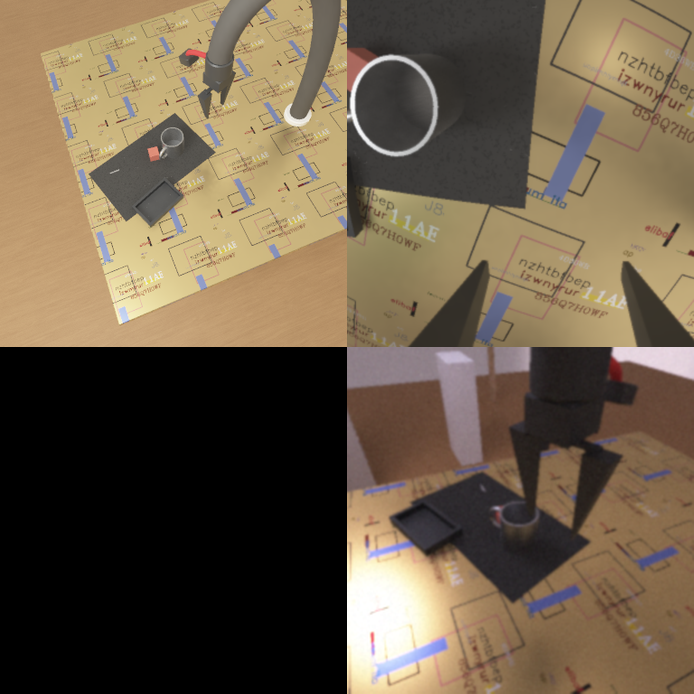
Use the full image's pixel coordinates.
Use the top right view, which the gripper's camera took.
What is the depth value of the cube at <353, 66>?
[A] 0.073 metres
[B] 0.112 metres
[C] 0.265 metres
[D] 0.172 metres
Answer: C
Determine whether the spot at <675, 204> is positioned at a distance of less than 0.13 metres from the camera.
[A] No
[B] Yes
Answer: A
How far is it from the mug at <405, 101> over to the spot at <350, 20>?
[A] 0.052 metres
[B] 0.107 metres
Answer: B
Distance of the spot at <518, 65> relative to the spot at <366, 177>?
[A] 0.204 metres
[B] 0.471 metres
[C] 0.310 metres
Answer: A
If I'm looking through this camera, how far away is the mug at <405, 101>?
[A] 0.481 metres
[B] 0.301 metres
[C] 0.769 metres
[D] 0.188 metres
Answer: B
Is the separation between the spot at <585, 126> and the camera under 0.7 metres?
[A] Yes
[B] No
Answer: A
Need depth of the spot at <439, 54> from the camera.
[A] 0.136 metres
[B] 0.286 metres
[C] 0.064 metres
[D] 0.603 metres
Answer: B
